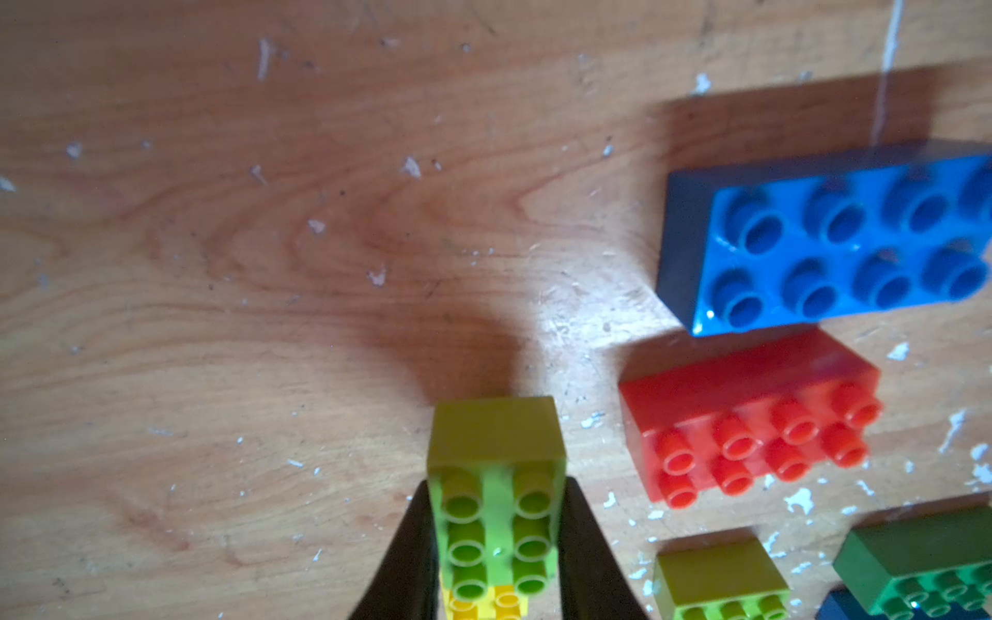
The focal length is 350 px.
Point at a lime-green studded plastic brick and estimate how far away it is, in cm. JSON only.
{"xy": [497, 446], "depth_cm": 8.1}
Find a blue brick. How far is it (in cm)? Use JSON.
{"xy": [804, 239], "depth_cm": 7.1}
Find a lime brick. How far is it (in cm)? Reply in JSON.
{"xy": [725, 582], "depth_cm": 14.9}
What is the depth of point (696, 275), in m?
0.077
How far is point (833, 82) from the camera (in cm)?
7.6
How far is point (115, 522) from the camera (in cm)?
12.2
